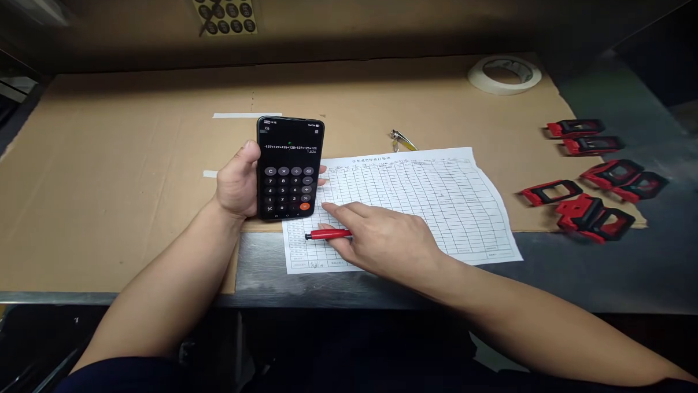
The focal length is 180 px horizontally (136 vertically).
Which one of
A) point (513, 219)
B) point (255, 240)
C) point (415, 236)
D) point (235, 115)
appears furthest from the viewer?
point (513, 219)

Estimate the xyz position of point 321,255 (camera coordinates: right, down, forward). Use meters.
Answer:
(-0.038, 0.106, 0.254)

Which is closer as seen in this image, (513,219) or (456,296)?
(456,296)

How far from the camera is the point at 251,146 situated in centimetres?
14.9

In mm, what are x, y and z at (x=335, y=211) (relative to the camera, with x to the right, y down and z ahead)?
(-17, 23, 219)

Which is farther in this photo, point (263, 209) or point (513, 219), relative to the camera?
point (513, 219)

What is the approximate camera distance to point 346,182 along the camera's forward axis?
0.29m

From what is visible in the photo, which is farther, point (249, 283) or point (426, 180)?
point (426, 180)

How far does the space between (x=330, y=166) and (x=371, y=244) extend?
16.5 centimetres

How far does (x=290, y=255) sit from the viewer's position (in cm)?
24.3

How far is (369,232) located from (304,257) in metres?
0.12

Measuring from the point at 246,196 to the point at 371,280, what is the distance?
21.7 cm

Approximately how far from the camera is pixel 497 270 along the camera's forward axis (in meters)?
0.32

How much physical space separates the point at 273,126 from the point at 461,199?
27.9cm

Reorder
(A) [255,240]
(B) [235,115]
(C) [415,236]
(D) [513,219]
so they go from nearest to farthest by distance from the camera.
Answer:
1. (C) [415,236]
2. (A) [255,240]
3. (B) [235,115]
4. (D) [513,219]

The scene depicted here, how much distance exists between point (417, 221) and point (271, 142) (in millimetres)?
188

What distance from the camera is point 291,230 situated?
9.88 inches

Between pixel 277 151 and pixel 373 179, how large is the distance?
15.6 cm

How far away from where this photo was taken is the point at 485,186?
328 millimetres

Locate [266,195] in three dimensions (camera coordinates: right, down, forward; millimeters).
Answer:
(-100, -1, 208)

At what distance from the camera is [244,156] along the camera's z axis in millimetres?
149

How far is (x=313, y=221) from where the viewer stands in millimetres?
262

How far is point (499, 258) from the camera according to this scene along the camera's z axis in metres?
0.30
